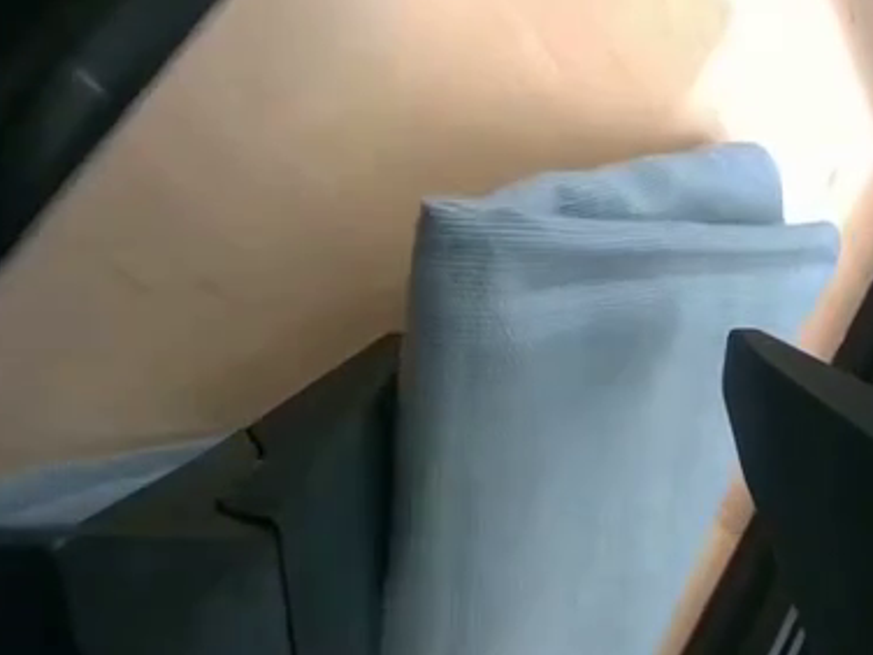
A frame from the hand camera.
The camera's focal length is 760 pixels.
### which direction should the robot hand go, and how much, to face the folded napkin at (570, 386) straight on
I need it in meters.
left: 0.003 and down: 0.003

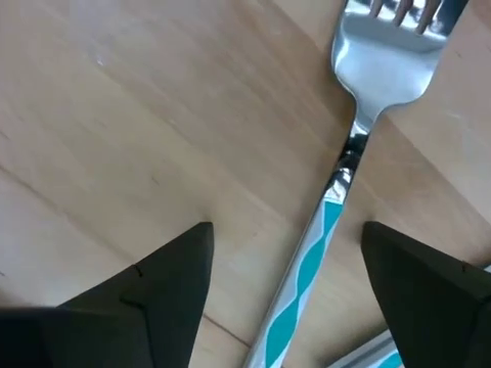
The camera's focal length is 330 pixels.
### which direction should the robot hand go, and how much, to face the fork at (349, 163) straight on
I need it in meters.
right: 0.014 and up: 0.028

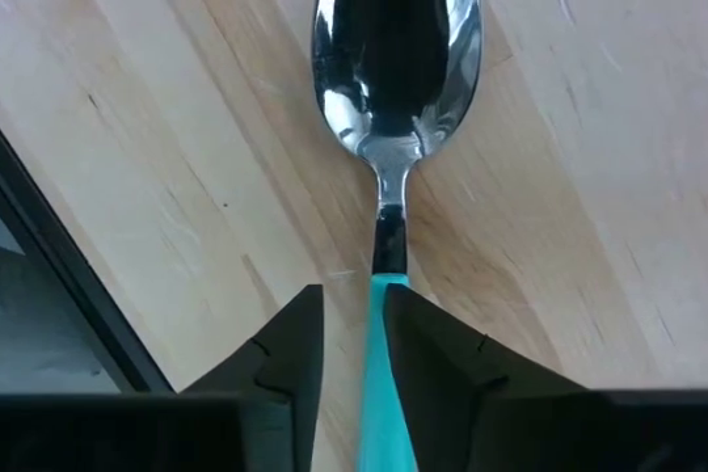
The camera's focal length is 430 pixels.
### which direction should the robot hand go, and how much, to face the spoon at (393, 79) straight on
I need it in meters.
right: 0.006 and up: 0.055

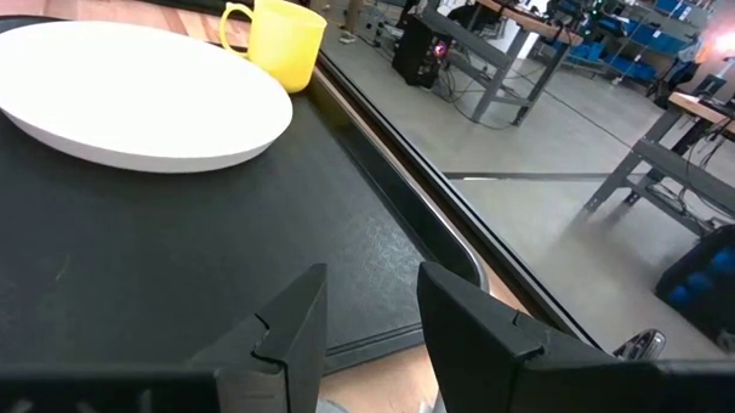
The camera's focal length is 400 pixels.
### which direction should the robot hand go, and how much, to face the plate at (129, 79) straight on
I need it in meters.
left: 0.229 and up: 0.049

